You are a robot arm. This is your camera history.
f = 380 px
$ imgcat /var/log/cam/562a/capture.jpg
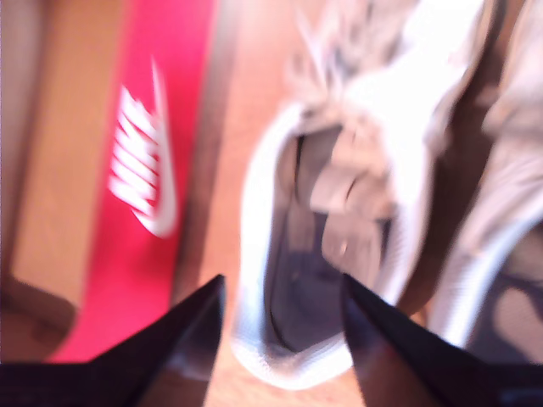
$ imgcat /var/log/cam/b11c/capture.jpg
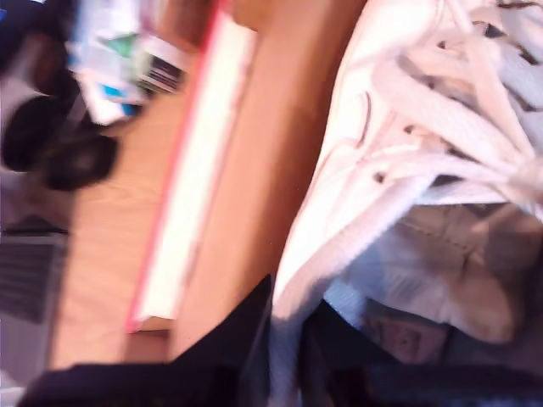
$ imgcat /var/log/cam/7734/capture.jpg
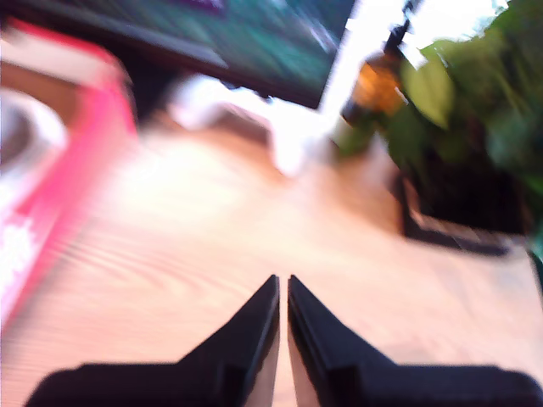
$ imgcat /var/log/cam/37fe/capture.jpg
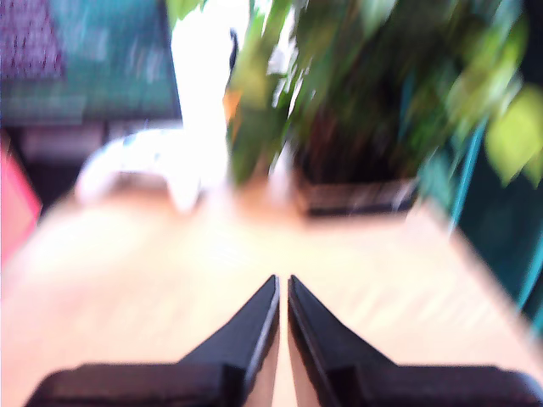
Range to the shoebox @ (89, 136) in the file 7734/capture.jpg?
12.6 inches

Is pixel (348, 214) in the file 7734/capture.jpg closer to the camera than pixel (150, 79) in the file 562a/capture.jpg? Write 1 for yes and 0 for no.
0

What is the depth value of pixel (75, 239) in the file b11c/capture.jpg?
22.9 inches

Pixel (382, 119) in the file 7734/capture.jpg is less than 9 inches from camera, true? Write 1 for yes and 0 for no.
0

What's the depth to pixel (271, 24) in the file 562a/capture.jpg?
11.7 inches

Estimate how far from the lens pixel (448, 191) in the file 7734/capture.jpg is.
16.0 inches

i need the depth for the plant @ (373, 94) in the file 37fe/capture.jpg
16.8 inches

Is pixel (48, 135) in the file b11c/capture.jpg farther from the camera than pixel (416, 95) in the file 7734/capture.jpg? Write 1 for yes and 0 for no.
1

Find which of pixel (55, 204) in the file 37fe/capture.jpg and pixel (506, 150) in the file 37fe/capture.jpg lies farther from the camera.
pixel (55, 204) in the file 37fe/capture.jpg

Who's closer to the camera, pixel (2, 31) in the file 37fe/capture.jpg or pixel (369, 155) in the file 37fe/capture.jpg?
pixel (2, 31) in the file 37fe/capture.jpg

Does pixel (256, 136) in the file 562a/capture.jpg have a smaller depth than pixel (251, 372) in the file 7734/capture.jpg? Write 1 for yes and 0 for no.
0

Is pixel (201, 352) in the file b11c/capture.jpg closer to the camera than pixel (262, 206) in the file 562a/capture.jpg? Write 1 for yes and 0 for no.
1

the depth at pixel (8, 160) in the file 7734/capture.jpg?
11.3 inches

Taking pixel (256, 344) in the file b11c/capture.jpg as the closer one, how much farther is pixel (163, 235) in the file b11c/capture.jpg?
11.2 inches

